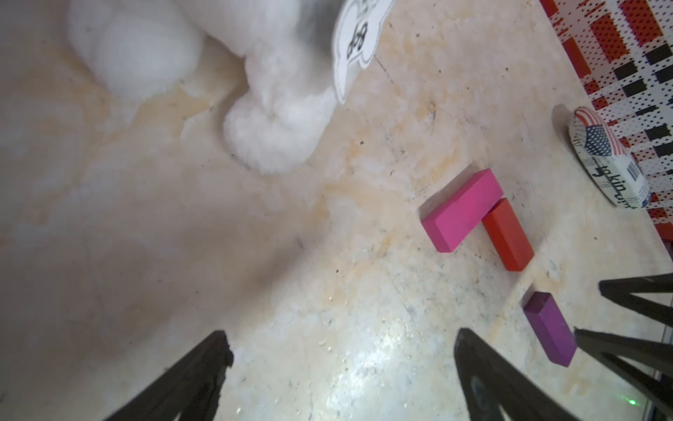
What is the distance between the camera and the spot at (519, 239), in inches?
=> 8.8 in, roughly.
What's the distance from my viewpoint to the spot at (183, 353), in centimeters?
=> 12.6 cm.
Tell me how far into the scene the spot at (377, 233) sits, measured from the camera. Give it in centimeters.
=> Maybe 18.2 cm.
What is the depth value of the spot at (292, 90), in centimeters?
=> 10.7 cm or so.
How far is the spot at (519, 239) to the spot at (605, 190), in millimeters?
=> Straight line: 219 mm.
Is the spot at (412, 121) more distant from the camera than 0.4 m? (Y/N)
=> N
